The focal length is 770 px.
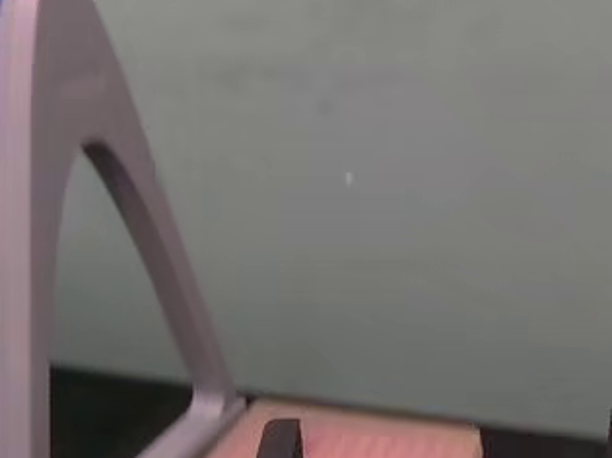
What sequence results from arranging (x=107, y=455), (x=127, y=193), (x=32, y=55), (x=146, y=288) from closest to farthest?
1. (x=32, y=55)
2. (x=127, y=193)
3. (x=107, y=455)
4. (x=146, y=288)

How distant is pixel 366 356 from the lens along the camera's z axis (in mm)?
792

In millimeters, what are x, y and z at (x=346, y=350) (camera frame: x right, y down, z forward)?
(44, 124, 799)

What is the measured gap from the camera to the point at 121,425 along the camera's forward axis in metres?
0.485

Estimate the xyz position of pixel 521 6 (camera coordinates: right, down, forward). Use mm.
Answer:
(178, -184, 606)

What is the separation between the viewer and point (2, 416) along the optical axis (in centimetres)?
34.0

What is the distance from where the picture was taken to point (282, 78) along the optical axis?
28.49 inches

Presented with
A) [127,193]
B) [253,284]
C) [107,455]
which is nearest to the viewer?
[127,193]

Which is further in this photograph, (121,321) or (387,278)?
(121,321)

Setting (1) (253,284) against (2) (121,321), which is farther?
(2) (121,321)

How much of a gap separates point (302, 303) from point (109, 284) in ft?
0.783

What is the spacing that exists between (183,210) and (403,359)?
27.5cm

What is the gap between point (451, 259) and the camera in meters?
0.712

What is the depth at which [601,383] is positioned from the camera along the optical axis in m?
0.687

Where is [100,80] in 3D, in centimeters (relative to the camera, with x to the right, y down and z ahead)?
(-9.0, -6.6, 35.0)

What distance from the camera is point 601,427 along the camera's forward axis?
0.702m

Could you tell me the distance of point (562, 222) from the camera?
25.67 inches

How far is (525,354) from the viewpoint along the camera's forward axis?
711 mm

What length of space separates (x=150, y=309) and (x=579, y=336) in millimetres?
469

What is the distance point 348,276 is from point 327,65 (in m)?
0.211

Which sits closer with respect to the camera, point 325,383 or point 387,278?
point 387,278

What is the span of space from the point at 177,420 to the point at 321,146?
0.327 meters

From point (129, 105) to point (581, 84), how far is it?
39.6 cm
